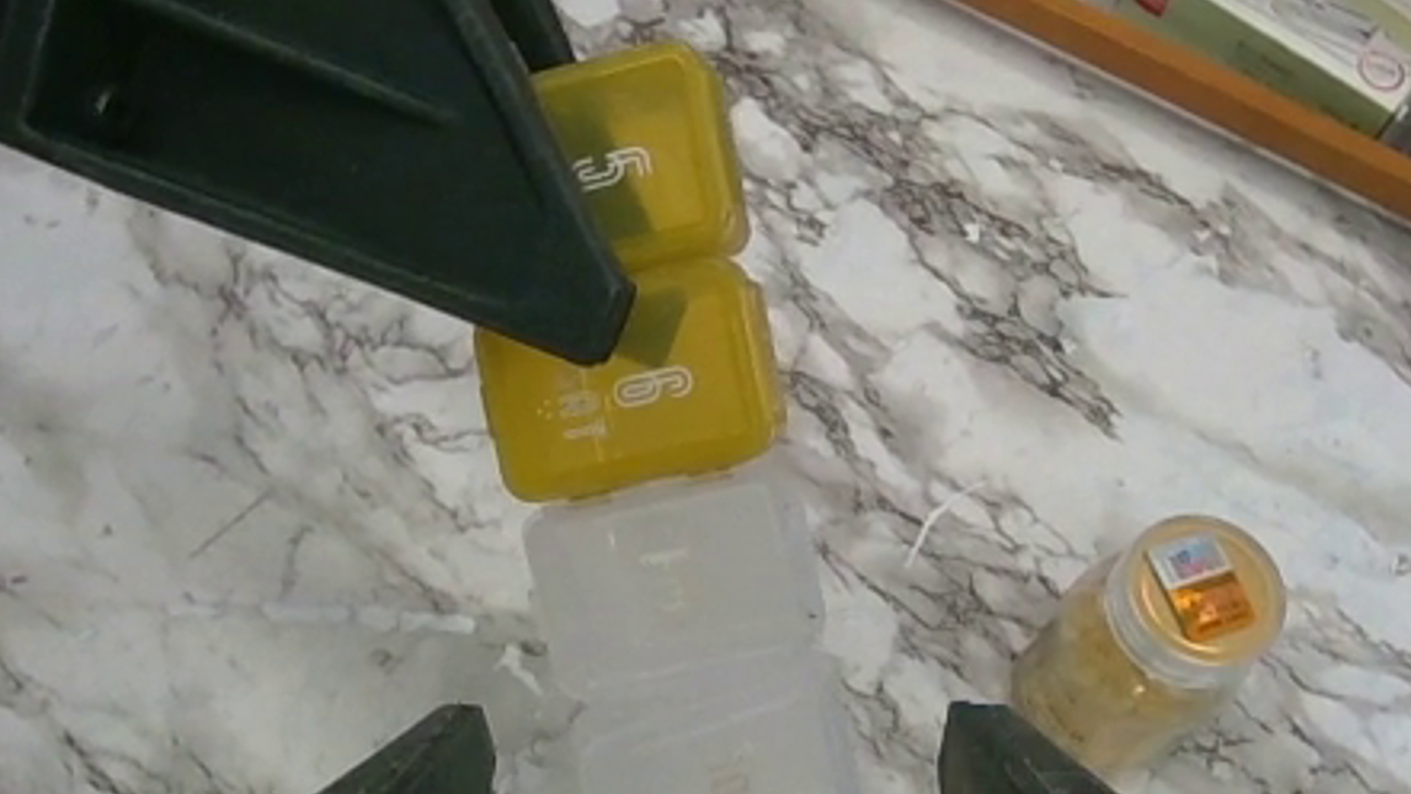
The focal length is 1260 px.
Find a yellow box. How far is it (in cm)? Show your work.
Location: (686, 401)
Edge pixels: (489, 414), (773, 351)
Apparent span = √((773 - 489)² + (414 - 351)²) = 291 px
Real span ≈ 4.1 cm
Depth = focal length · real span / apparent span = 1260 · 4.1 / 291 = 17.8 cm
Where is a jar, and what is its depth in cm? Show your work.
Location: (1163, 629)
Edge pixels: (1085, 575), (1218, 709)
Apparent span = √((1218 - 1085)² + (709 - 575)²) = 189 px
Real span ≈ 4.6 cm
Depth = focal length · real span / apparent span = 1260 · 4.6 / 189 = 30.7 cm
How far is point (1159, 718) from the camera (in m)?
0.316
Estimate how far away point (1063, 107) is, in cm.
47.6
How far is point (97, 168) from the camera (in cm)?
16.2
